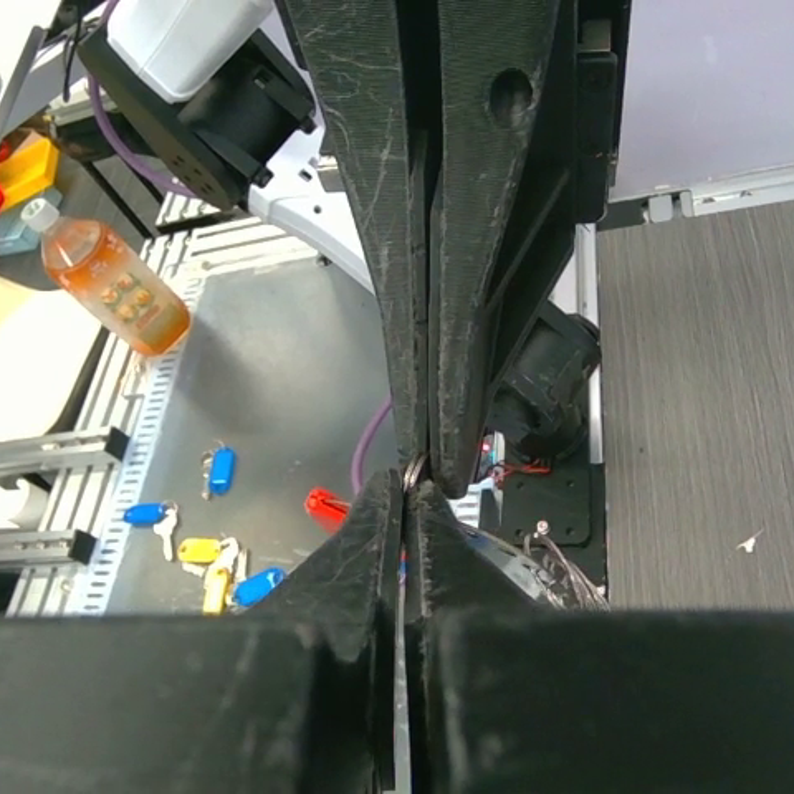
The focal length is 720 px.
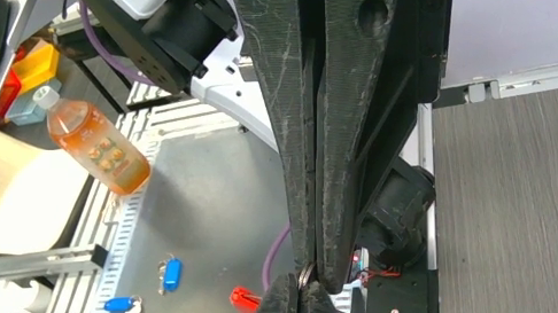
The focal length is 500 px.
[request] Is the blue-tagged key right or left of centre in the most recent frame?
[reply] left
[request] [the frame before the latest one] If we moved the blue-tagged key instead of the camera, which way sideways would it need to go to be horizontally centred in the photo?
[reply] right
